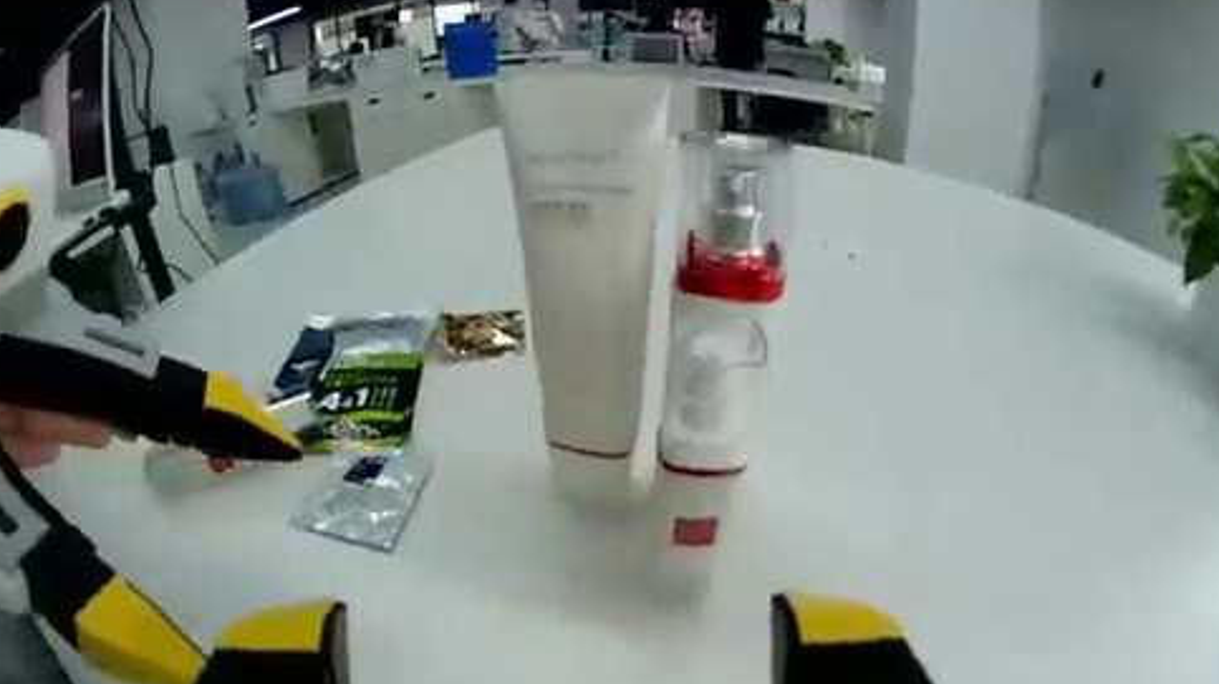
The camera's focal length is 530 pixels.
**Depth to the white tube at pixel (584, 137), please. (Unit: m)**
Around 0.159 metres.

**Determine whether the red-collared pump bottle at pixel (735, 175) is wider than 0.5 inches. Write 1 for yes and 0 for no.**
1

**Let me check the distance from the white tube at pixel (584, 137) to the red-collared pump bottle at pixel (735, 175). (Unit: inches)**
Around 2.0 inches.

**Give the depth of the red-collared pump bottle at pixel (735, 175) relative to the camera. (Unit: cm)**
Around 15.2 centimetres.

